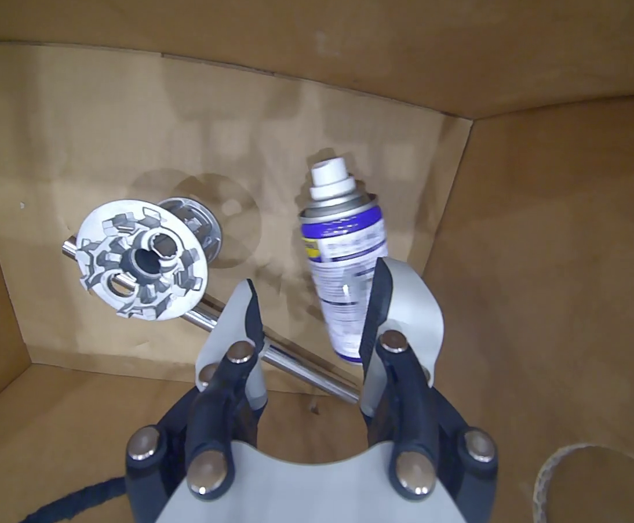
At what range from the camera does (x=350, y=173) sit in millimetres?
166

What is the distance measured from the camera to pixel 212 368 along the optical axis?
8.4 cm

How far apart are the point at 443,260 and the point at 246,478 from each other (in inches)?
6.18

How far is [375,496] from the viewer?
0.191 ft

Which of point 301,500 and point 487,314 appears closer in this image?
point 301,500

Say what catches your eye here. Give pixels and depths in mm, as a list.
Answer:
- steel rod [298,361]: 206 mm
- metal spool [139,260]: 135 mm
- spray can [341,235]: 141 mm

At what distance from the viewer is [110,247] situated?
0.128 metres

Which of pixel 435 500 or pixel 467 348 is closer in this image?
pixel 435 500

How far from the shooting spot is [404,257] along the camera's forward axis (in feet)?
0.619

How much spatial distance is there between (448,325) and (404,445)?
0.117 metres

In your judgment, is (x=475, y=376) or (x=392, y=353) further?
(x=475, y=376)

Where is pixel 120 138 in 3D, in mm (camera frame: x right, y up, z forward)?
(-109, 67, 153)

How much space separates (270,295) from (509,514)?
164 millimetres

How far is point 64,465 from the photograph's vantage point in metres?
0.155

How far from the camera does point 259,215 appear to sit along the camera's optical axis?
0.173 m

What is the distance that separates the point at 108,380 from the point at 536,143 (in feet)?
1.019

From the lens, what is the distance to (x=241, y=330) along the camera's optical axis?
0.312 ft

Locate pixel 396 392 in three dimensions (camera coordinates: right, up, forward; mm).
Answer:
(20, -35, 70)
